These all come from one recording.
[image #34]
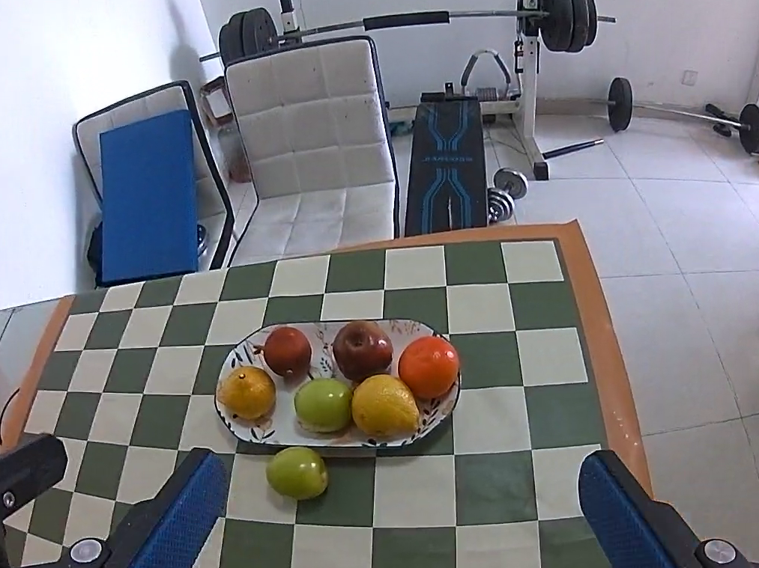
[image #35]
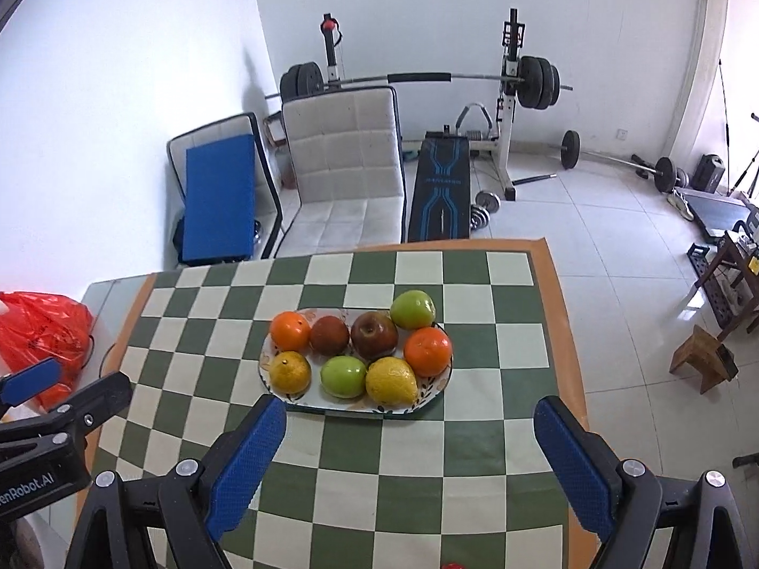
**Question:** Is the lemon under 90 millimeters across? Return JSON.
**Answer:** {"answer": true}

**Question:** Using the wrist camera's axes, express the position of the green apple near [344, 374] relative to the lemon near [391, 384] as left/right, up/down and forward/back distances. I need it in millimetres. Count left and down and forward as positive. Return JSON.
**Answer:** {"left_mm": 59, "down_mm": -7, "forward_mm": 18}

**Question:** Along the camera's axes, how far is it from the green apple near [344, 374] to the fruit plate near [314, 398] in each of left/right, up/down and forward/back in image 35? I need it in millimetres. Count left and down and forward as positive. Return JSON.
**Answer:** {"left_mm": 48, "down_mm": 40, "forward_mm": 25}

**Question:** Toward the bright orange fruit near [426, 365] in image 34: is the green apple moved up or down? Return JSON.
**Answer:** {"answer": "up"}

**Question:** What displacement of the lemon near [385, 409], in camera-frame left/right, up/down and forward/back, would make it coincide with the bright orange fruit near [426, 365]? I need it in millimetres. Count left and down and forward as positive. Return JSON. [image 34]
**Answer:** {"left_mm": -40, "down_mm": -40, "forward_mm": 22}

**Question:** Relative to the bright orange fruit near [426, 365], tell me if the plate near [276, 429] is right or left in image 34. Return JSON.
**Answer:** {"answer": "left"}

